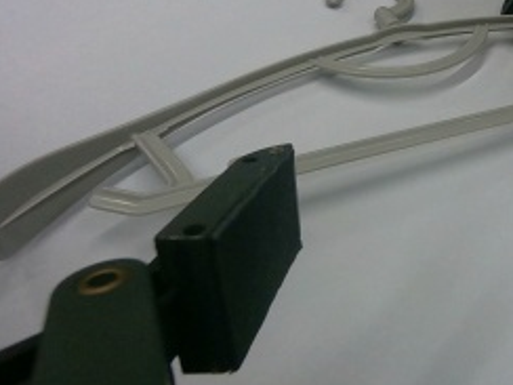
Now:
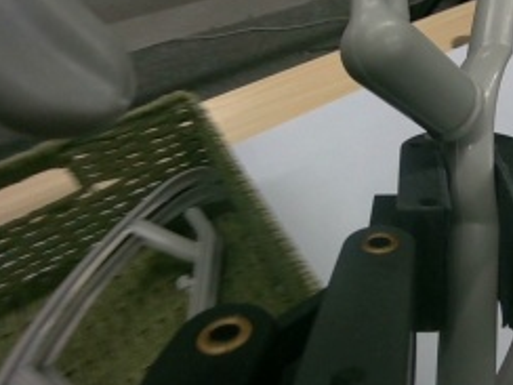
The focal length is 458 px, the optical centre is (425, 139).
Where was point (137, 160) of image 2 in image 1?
out of view
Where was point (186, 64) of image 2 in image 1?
out of view
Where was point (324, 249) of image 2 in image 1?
out of view
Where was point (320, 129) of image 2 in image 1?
out of view
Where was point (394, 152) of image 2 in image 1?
out of view
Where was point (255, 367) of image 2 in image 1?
on the gripper
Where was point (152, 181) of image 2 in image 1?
out of view
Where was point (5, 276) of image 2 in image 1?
out of view
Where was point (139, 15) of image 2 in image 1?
out of view
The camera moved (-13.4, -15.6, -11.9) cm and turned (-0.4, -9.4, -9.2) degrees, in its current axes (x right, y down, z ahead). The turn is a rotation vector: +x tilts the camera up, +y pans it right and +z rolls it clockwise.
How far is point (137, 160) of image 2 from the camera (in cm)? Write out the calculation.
In image 1: out of view, so can't triangulate
Depth ≈ 33.5 cm
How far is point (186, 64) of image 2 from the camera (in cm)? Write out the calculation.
In image 1: out of view, so can't triangulate
Depth ≈ 156.2 cm
